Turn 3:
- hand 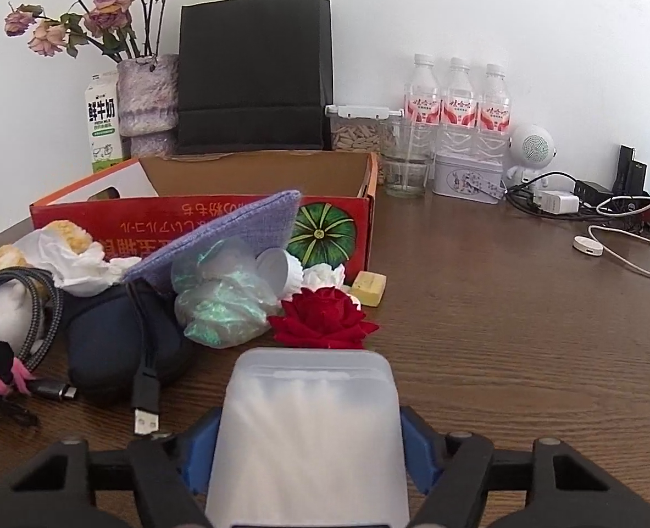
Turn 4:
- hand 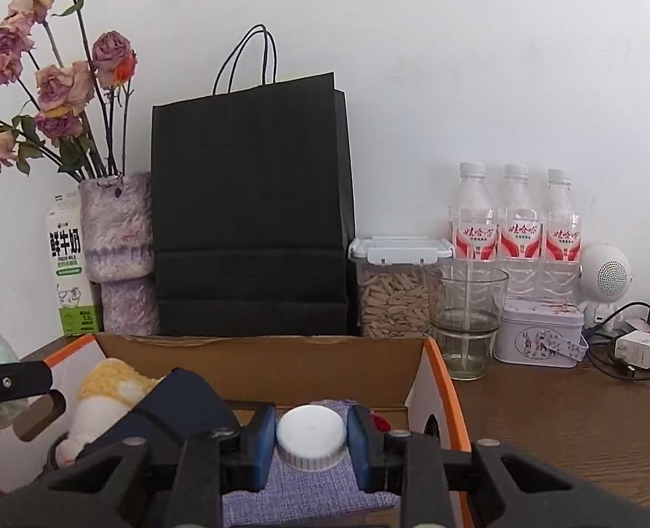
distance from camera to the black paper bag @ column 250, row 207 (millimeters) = 474
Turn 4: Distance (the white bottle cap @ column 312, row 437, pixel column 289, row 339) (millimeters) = 229
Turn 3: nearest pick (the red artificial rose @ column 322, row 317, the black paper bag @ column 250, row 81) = red artificial rose
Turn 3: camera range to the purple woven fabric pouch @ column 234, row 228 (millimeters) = 203
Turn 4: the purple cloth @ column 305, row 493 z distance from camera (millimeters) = 176
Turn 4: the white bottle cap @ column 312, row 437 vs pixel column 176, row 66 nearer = white bottle cap @ column 312, row 437
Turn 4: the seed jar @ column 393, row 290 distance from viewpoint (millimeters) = 461
